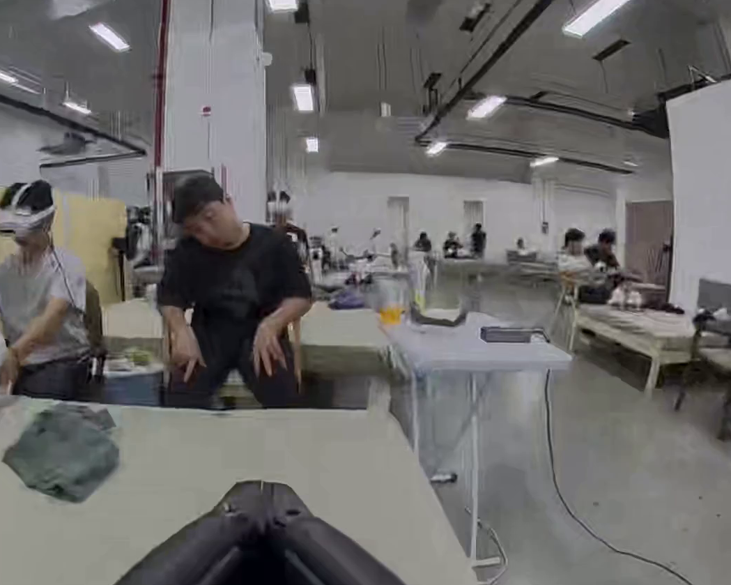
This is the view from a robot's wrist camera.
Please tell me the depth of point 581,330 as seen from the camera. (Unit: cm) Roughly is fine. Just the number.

385

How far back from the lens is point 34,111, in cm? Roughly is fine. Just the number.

506

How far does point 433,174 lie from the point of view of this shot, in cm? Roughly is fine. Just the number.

933

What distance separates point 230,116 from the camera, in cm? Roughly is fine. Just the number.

376

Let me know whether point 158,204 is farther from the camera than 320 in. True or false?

false

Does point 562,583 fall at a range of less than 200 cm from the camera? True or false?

true

